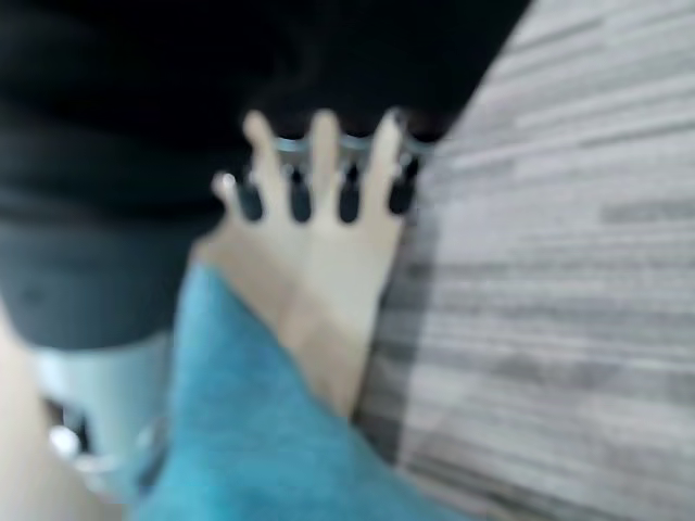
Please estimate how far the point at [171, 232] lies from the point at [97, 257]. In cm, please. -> 1.5 cm.
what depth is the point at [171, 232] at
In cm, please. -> 7.4 cm.
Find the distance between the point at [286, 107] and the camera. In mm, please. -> 74 mm.
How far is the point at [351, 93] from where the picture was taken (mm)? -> 72 mm.
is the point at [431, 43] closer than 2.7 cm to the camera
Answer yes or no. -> No.
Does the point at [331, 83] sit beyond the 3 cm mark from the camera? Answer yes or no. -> Yes.
